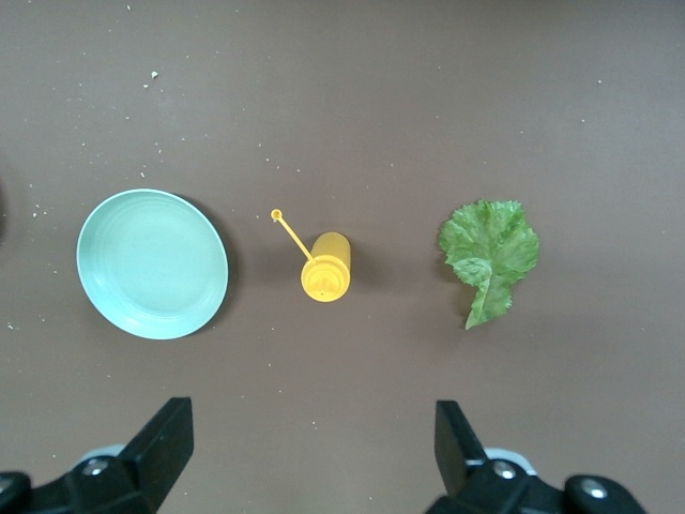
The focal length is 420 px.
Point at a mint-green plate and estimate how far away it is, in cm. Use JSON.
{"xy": [153, 265], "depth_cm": 54.8}
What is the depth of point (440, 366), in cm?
57.0
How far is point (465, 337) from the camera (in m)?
0.559
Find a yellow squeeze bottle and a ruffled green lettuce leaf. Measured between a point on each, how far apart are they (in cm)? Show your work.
Yellow squeeze bottle: at (323, 269), depth ~ 39.2 cm
Ruffled green lettuce leaf: at (489, 256), depth ~ 52.4 cm
Gap in the image plane ~ 20.4 cm
Depth gap = 52.4 - 39.2 = 13.2 cm
Distance = sqrt(gap in the image plane**2 + depth gap**2) = sqrt(20.4**2 + 13.2**2) = 24.3 cm
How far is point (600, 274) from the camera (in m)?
0.533
